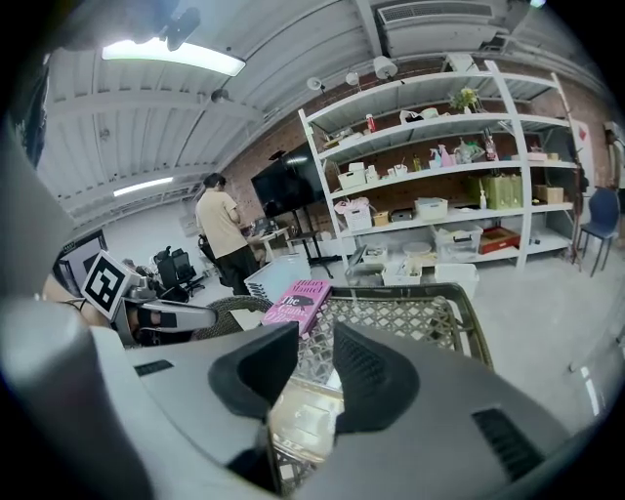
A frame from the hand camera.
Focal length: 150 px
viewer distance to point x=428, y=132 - 0.99 m
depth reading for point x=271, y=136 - 2.04 m
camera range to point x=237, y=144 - 2.45 m
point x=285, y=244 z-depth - 2.78 m
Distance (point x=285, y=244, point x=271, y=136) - 1.94 m
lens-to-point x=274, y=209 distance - 2.08 m
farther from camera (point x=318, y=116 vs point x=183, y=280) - point x=183, y=280
